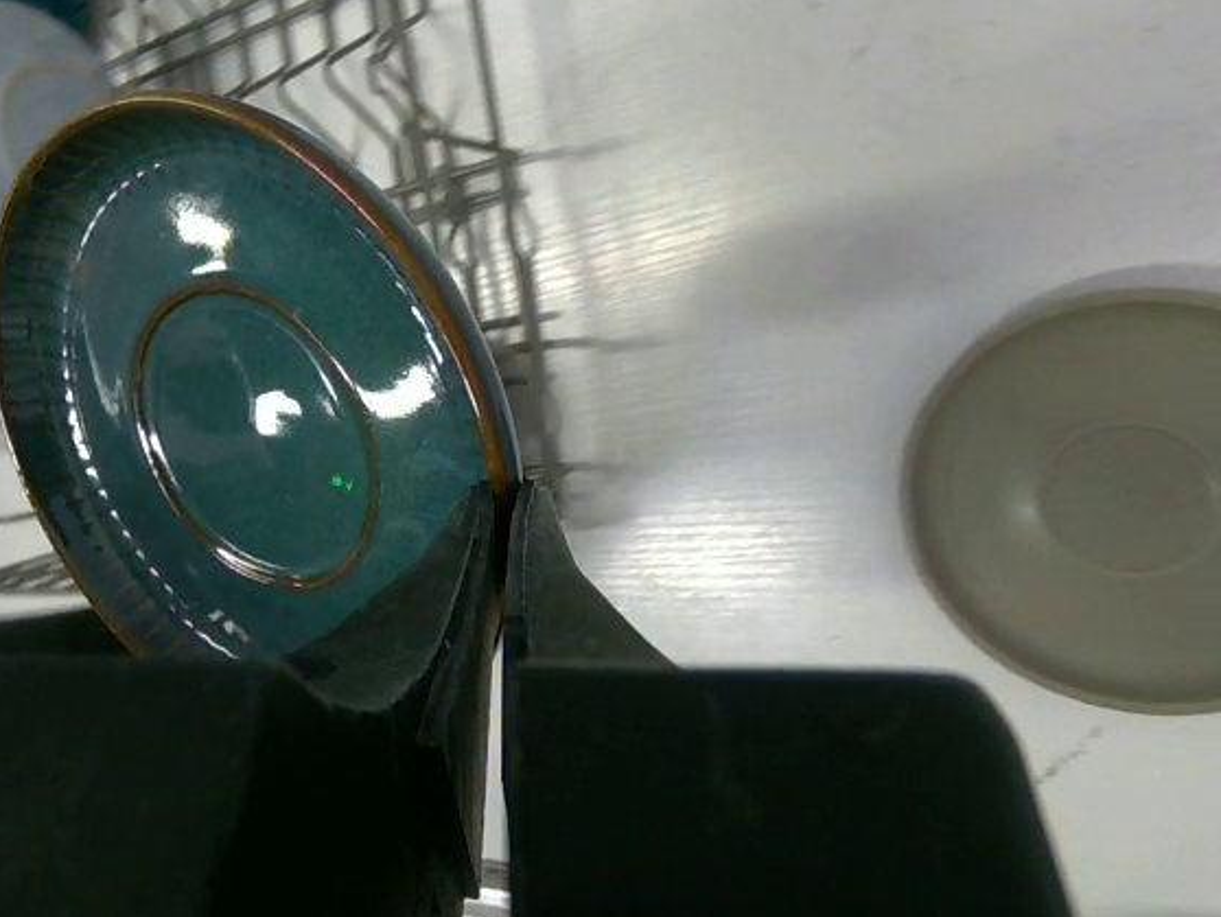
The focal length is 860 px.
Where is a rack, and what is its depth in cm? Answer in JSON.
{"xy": [357, 40], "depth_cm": 41.9}
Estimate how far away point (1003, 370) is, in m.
0.303
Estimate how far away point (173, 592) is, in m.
0.208
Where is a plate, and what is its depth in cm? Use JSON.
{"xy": [1062, 478], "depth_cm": 30.1}
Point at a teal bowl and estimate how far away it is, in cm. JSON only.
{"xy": [250, 392], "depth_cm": 18.1}
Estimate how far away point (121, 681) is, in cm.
3.4
